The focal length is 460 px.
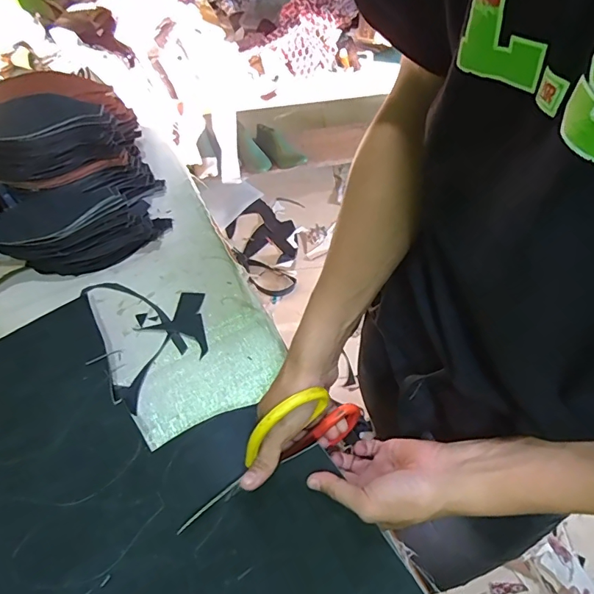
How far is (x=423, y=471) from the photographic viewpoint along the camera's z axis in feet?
1.255

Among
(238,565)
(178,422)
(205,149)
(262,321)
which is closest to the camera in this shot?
(238,565)

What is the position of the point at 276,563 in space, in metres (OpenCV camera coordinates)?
(-0.020, 0.259, 0.449)

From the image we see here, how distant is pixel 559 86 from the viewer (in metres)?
0.206

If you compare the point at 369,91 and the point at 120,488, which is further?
the point at 369,91

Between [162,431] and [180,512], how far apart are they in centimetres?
11.1

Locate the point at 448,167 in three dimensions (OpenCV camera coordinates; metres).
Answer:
(0.100, -0.086, 0.307)

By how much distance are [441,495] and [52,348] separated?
476mm

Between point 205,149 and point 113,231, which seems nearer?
point 113,231

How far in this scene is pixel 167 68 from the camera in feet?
3.393

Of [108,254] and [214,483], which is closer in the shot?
[214,483]

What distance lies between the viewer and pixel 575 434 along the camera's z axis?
0.336 m

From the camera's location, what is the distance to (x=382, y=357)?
0.547m

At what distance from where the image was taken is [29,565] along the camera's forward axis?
48.3 centimetres

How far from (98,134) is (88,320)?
0.803 feet

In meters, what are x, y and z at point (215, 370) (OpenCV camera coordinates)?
(-0.105, 0.095, 0.600)

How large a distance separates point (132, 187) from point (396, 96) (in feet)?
1.552

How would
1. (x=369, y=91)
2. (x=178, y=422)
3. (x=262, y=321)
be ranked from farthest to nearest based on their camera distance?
(x=369, y=91), (x=262, y=321), (x=178, y=422)

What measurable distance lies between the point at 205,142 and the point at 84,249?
0.798 meters

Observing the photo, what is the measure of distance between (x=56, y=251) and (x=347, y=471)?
0.471 m

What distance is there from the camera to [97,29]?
1.117 meters

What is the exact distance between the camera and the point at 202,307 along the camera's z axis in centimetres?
64.8

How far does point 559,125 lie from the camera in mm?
211
